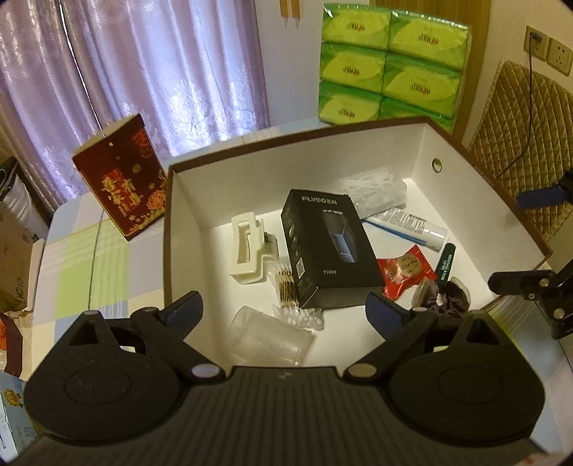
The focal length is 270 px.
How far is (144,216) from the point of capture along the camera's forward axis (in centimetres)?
35.9

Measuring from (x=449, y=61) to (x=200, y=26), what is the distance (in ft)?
3.522

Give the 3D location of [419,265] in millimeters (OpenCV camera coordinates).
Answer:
(154, 42, 277)

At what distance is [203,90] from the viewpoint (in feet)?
3.717

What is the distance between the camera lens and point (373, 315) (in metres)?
0.126

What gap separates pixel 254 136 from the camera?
513 millimetres

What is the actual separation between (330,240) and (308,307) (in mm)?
70

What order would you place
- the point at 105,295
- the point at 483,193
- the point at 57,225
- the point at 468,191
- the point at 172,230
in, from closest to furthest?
the point at 172,230 → the point at 483,193 → the point at 468,191 → the point at 105,295 → the point at 57,225

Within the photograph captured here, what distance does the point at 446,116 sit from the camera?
0.356 metres

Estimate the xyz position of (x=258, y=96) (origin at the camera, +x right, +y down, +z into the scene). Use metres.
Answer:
(-0.134, -0.671, 1.236)

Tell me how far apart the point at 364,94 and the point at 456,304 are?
0.384 m

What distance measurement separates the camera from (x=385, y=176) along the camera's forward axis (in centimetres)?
35.6

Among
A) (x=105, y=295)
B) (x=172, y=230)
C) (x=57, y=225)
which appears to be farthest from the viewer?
(x=57, y=225)

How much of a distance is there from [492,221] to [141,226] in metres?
0.478

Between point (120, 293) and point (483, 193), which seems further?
point (120, 293)

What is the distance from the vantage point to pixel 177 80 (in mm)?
1051

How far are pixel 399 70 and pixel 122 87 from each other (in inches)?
46.48

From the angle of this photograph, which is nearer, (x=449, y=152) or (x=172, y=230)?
(x=172, y=230)

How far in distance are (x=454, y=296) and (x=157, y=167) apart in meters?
0.399

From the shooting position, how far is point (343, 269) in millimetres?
248

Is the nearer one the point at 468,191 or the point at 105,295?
the point at 468,191

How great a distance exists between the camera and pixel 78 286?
31.4 centimetres

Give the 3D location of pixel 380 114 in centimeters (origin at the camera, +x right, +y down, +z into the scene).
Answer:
(17.4, -20.8, 43.2)
